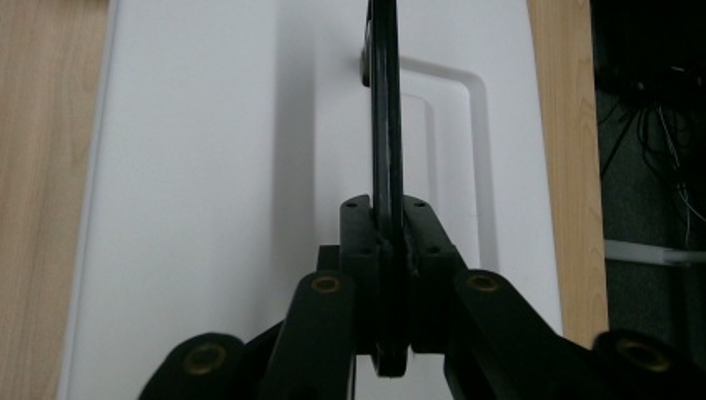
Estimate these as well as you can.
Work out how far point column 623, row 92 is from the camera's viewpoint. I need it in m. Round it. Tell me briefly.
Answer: Point column 623, row 92 appears at a camera distance of 1.36 m.
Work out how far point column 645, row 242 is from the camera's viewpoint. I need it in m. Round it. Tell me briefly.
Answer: Point column 645, row 242 appears at a camera distance of 1.36 m.
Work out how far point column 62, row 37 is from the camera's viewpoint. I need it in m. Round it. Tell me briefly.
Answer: Point column 62, row 37 appears at a camera distance of 0.23 m.
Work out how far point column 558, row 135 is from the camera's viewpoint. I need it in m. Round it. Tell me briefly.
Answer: Point column 558, row 135 appears at a camera distance of 0.38 m.
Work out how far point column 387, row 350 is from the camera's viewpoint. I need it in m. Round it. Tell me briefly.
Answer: Point column 387, row 350 appears at a camera distance of 0.08 m.
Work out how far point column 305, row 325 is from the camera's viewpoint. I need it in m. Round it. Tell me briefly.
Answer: Point column 305, row 325 appears at a camera distance of 0.06 m.
